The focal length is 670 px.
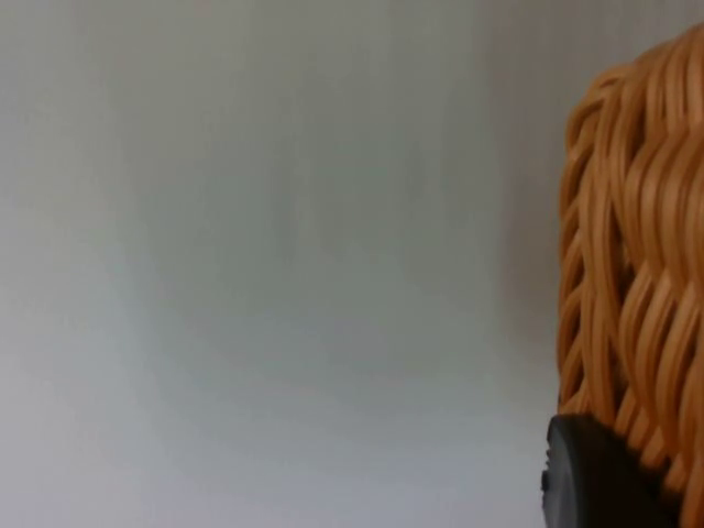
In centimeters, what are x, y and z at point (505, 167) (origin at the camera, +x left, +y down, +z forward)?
(-5.4, -3.9, 24.4)

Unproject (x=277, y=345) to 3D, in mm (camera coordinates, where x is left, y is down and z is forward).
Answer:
(27, 24, 231)

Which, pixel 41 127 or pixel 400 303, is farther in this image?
pixel 400 303

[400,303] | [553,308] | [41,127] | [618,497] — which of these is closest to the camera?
[618,497]

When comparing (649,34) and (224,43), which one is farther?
(649,34)

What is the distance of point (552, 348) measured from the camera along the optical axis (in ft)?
0.880

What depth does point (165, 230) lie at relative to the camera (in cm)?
21.0

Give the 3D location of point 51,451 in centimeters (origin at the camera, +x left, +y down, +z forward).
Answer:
(9.6, 5.5, 21.4)

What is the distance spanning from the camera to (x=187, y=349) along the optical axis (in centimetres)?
22.1

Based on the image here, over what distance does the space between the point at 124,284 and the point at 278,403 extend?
0.066 m

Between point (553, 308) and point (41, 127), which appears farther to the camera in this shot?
point (553, 308)

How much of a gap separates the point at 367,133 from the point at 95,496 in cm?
14.9

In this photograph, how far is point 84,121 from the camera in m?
0.195

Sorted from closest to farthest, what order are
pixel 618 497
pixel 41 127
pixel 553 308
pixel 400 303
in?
pixel 618 497, pixel 41 127, pixel 400 303, pixel 553 308

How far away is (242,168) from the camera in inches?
8.38

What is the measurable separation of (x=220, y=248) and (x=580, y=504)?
0.141m

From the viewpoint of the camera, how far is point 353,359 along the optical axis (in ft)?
0.792

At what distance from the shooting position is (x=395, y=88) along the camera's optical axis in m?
0.224

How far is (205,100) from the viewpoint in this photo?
0.672ft

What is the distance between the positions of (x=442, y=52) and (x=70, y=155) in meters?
0.122

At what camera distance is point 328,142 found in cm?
22.0

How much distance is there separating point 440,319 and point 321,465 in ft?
0.226
